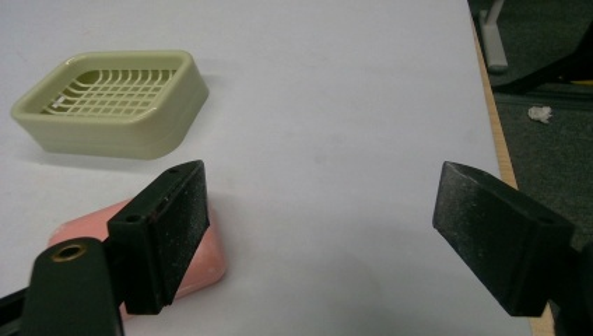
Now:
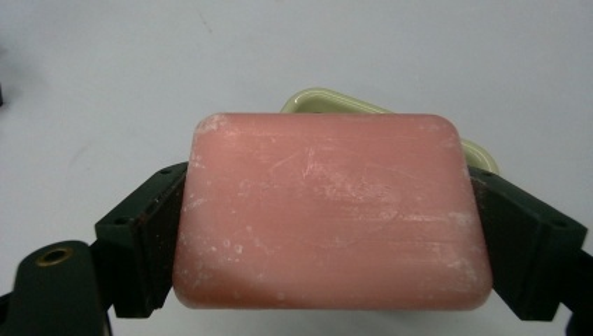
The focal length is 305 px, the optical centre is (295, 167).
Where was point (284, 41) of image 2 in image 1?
[85, 52]
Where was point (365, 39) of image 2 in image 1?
[145, 37]
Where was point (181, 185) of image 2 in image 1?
on the gripper
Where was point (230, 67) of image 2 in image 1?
[38, 76]
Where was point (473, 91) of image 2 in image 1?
[213, 44]
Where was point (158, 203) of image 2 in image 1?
on the gripper
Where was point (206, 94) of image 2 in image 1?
[14, 95]
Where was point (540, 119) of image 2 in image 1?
[252, 46]
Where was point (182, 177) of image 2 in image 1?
on the gripper
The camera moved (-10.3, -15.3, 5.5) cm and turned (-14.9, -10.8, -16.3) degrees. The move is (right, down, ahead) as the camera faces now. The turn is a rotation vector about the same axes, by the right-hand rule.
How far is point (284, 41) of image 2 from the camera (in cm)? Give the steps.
Match in image 1: (85, 52)
Lens distortion: small
Corrected for the turn = (85, 52) rotated by (14.9, 10.8, 16.3) degrees = (187, -85)
Shift in y = -85 - 41 = -126 px
Pixels from centre = -85 - 167 = -252 px
Depth = (focal length * move down - pixels from centre * move ahead) / shift = (305 * (-15.3) - (-252) * 5.5) / (-126) = (-4666.5 - (-1386)) / (-126) = -3280.5 / (-126) = 26.0 cm
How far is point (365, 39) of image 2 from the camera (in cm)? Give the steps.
Match in image 1: (145, 37)
Lens distortion: small
Corrected for the turn = (145, 37) rotated by (14.9, 10.8, 16.3) degrees = (249, -93)
Shift in y = -93 - 39 = -132 px
Pixels from centre = -93 - 167 = -260 px
Depth = (focal length * move down - pixels from centre * move ahead) / shift = (305 * (-15.3) - (-260) * 5.5) / (-132) = (-4666.5 - (-1430)) / (-132) = -3236.5 / (-132) = 24.5 cm
